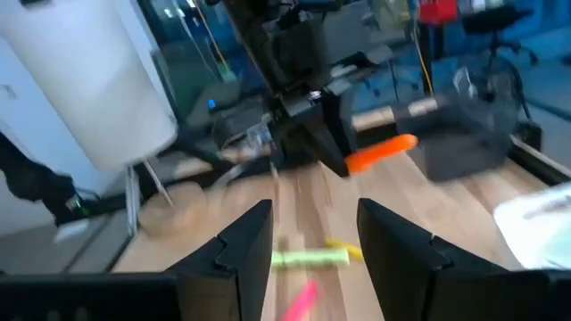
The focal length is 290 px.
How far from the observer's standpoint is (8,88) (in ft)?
6.991

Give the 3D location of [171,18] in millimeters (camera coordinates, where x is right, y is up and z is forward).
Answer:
(-1260, 1498, 3020)

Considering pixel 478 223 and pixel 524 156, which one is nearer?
pixel 478 223

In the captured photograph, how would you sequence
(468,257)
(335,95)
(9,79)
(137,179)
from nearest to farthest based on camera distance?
(468,257)
(335,95)
(137,179)
(9,79)

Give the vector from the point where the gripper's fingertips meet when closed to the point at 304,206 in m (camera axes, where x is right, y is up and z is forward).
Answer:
(0.015, -0.067, 0.420)

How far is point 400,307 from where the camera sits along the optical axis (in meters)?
0.073

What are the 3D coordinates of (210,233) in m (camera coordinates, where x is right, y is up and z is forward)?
(-0.151, -0.137, 0.539)

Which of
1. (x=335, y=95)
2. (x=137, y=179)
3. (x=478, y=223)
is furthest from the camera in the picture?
(x=137, y=179)

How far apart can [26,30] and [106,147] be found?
0.604 feet

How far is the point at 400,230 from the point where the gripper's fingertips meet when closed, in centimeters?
3.7

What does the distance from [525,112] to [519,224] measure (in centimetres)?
209.7

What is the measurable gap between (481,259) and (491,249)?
0.365 m

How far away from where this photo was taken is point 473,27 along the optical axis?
312.3cm

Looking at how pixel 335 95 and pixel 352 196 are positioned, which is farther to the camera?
pixel 352 196

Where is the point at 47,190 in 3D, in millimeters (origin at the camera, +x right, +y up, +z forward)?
(-576, -72, 674)

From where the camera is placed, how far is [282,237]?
1.560 ft

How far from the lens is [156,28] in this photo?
9.957 feet

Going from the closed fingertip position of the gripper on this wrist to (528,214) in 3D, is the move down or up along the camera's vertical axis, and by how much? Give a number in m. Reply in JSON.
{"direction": "down", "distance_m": 0.040}

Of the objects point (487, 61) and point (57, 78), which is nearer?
point (57, 78)

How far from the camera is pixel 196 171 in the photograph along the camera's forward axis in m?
0.748

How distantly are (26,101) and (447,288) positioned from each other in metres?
3.041

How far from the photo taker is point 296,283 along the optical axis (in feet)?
1.279

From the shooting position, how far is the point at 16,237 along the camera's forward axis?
243.1cm

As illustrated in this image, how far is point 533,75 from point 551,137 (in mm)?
1200

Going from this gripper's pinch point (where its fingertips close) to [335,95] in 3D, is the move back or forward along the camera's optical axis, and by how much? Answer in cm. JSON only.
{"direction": "forward", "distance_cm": 15.6}

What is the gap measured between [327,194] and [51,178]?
66.4cm

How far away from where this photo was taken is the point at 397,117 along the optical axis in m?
0.606
